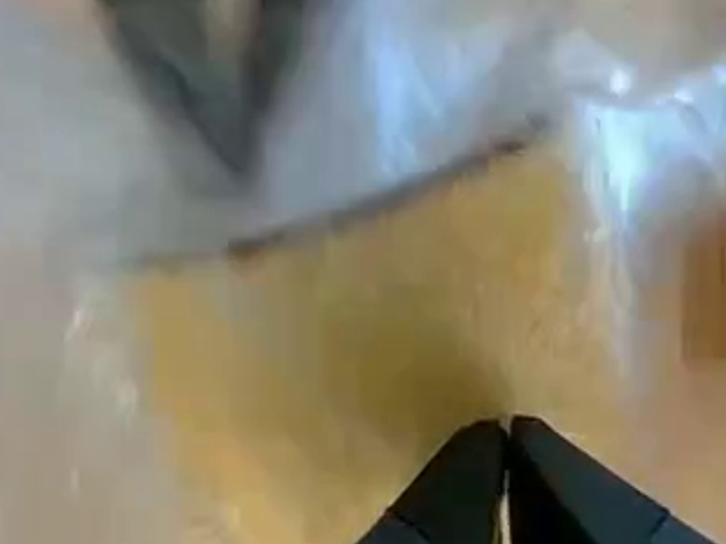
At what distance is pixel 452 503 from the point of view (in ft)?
0.24

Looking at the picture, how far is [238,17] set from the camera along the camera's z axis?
0.10m

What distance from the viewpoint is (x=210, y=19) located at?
0.10m

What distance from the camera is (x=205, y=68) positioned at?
4.05 inches

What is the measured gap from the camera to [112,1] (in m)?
0.09

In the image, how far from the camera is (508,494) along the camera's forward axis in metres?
0.09
